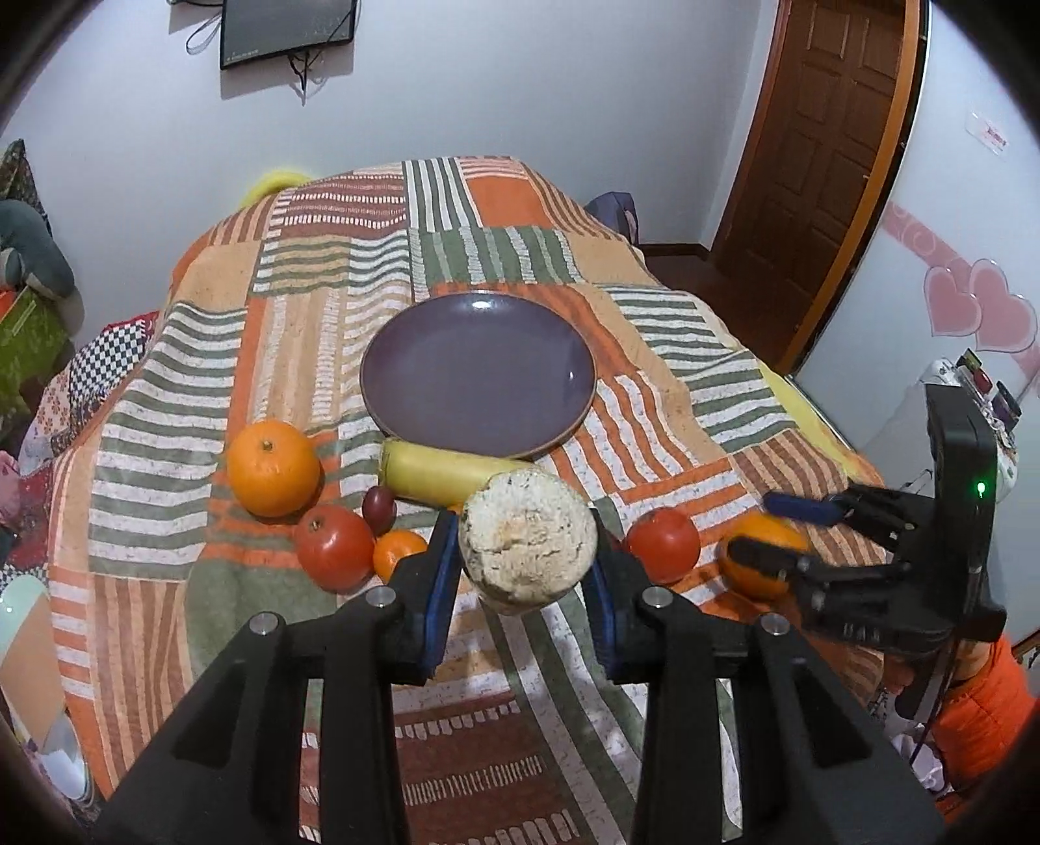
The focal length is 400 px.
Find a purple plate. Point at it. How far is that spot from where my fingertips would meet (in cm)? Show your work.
Where the fingertips would meet: pixel (520, 523), depth ≈ 13.1 cm
Purple plate: pixel (478, 374), depth ≈ 32.6 cm
Ahead = object depth - fingertip depth = 32.6 - 13.1 = 19.5 cm
Right of the fingertips ≈ -3.5 cm
Down from the fingertips ≈ -7.2 cm
Distance = sqrt(ahead^2 + right^2 + down^2) = sqrt(19.5^2 + (-3.5)^2 + (-7.2)^2) = 21.1 cm
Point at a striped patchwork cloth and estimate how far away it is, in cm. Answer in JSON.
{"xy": [311, 363], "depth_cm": 32.3}
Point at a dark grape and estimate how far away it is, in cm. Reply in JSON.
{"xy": [379, 506], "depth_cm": 22.5}
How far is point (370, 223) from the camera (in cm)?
46.7
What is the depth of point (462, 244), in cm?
46.5
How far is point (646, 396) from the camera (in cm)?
32.3
